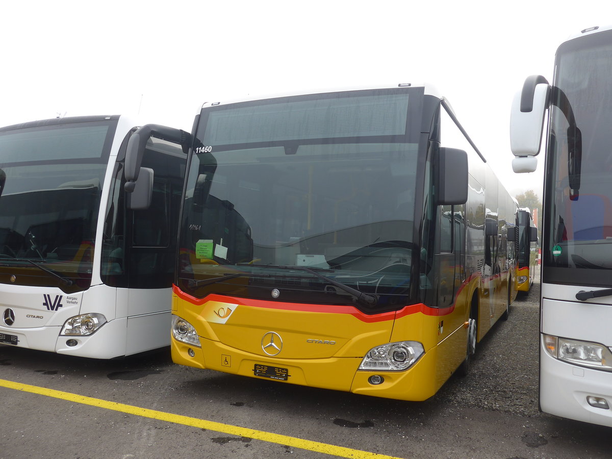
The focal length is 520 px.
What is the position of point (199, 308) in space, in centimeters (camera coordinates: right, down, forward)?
(-100, 73, 482)

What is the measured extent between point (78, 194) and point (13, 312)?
5.14 ft

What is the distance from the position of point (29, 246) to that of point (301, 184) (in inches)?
137

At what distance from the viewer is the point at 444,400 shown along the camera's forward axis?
17.1 feet

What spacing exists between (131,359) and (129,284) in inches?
54.2

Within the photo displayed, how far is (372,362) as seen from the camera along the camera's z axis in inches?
162

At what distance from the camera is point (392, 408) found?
4.87 metres

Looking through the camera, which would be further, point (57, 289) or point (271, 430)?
point (57, 289)

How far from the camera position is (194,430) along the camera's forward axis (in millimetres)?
4195

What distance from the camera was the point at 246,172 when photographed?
477 centimetres

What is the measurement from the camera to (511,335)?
30.3 ft

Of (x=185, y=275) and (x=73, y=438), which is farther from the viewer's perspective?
(x=185, y=275)

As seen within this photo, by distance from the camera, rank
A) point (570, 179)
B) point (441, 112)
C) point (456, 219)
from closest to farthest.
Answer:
1. point (570, 179)
2. point (441, 112)
3. point (456, 219)

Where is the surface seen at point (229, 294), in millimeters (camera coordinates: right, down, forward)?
(-690, 585, 4652)

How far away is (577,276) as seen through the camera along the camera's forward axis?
144 inches

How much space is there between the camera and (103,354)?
5.54m

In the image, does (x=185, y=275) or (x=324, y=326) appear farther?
(x=185, y=275)

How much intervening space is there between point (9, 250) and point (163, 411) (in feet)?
9.69

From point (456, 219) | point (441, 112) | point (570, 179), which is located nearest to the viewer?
point (570, 179)

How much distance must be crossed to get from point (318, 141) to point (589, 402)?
2875 mm

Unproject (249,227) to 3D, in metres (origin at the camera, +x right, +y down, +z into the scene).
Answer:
(-0.50, -0.02, 4.63)

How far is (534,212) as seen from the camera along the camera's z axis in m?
25.3

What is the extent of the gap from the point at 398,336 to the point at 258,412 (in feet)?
5.02
